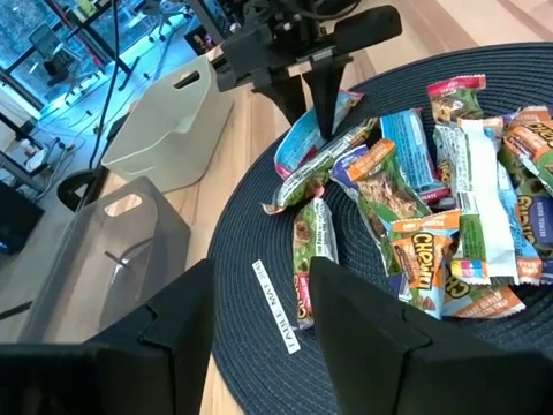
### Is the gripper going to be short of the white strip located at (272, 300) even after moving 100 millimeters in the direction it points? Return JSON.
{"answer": true}

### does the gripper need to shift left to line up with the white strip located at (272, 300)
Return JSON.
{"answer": false}

